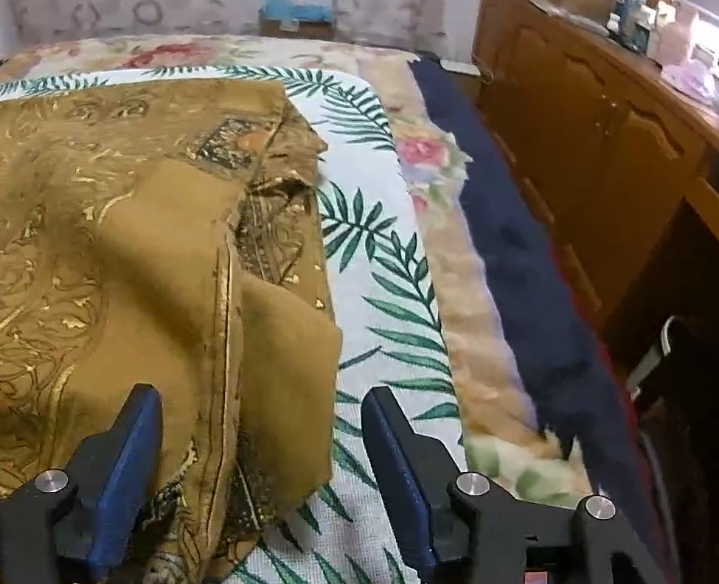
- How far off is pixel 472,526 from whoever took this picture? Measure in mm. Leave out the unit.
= 72
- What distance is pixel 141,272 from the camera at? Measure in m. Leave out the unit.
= 0.137
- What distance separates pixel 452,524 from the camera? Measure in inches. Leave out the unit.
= 2.9
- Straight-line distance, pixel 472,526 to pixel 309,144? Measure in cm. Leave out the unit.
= 22.3
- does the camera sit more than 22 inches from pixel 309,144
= no
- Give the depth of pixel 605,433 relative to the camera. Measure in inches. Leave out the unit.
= 18.5
